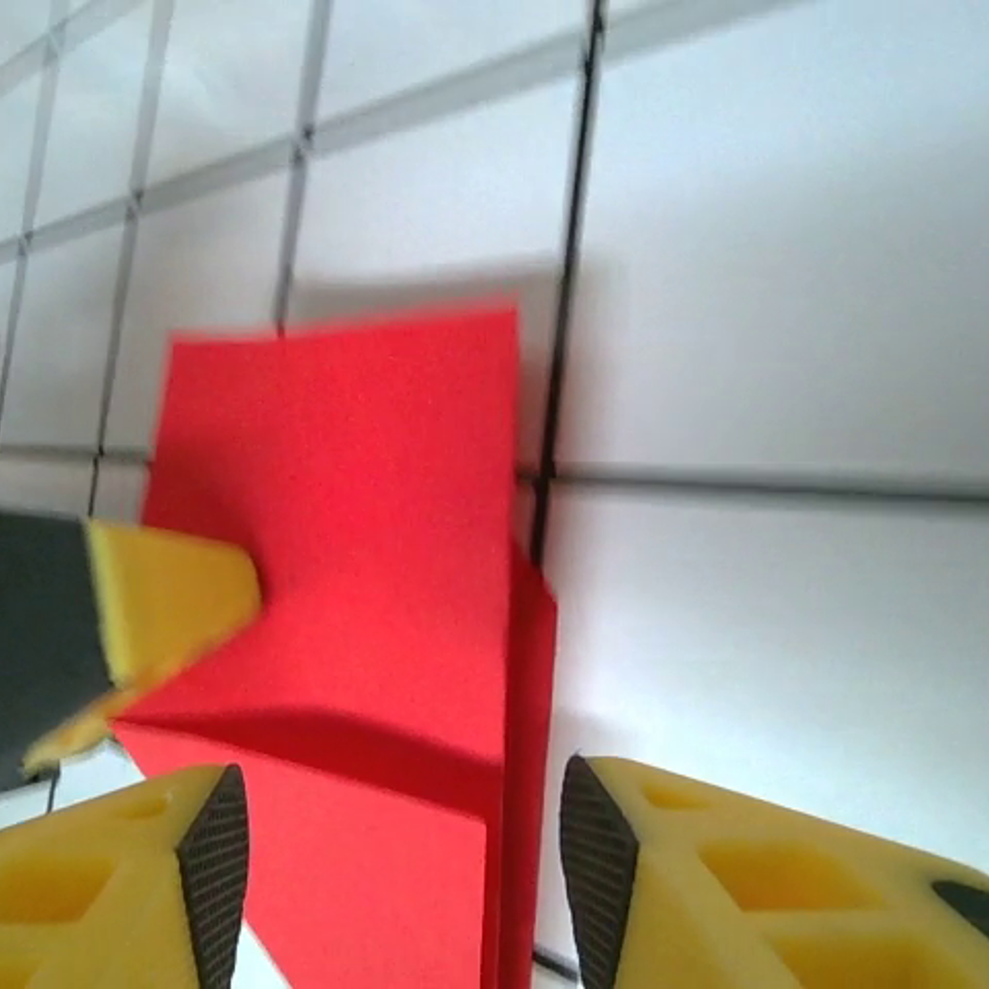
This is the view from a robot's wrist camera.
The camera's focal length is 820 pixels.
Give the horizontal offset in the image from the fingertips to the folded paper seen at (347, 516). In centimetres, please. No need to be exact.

Left by 1 cm.

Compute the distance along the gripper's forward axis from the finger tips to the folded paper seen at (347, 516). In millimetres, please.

95 mm.

